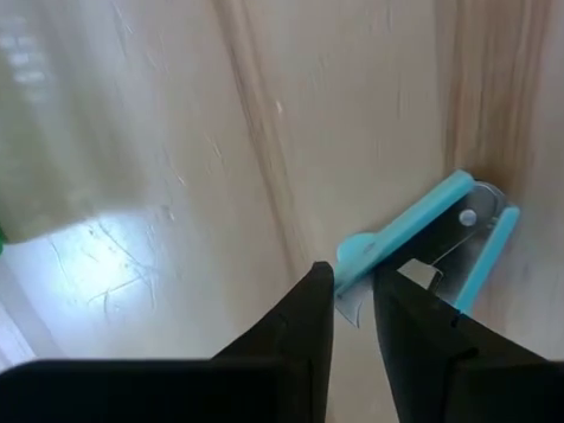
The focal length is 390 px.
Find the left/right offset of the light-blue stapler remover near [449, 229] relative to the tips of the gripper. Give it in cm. It's 3.2cm to the right.
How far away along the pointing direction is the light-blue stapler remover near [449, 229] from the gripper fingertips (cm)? Approximately 1.9cm.
